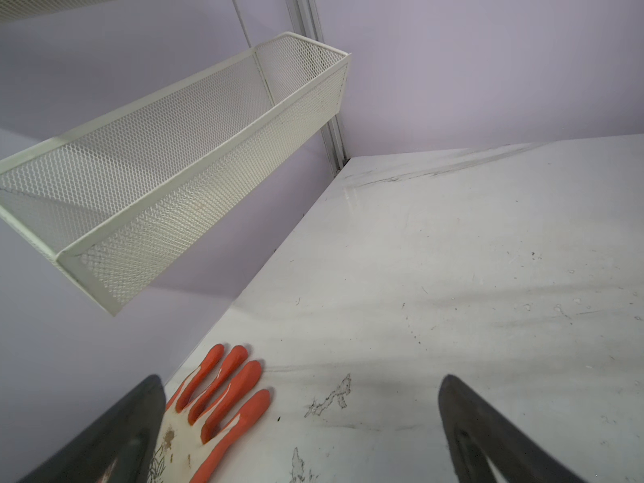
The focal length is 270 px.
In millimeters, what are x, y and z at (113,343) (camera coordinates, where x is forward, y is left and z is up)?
(278, 225, -102)

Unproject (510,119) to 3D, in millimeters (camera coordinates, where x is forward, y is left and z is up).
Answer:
(424, -281, 171)

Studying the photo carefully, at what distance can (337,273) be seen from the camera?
0.33 meters

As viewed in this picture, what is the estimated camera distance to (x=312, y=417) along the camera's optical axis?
221 millimetres

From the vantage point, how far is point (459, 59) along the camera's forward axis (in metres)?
0.41

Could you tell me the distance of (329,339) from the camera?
0.884ft

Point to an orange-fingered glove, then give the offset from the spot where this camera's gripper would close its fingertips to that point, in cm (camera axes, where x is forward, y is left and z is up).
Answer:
[226, 393], offset (14.0, 7.7, -7.4)

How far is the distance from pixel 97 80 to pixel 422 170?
1.397ft

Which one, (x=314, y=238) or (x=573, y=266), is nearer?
(x=573, y=266)

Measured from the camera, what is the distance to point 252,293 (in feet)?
1.16

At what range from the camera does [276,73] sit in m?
0.36

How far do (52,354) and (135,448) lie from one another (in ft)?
0.84

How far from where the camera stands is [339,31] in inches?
18.10

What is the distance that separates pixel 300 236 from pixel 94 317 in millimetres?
262

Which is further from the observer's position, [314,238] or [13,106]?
[314,238]

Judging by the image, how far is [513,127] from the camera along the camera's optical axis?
1.406 ft

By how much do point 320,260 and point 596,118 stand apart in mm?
402

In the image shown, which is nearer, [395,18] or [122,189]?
[122,189]
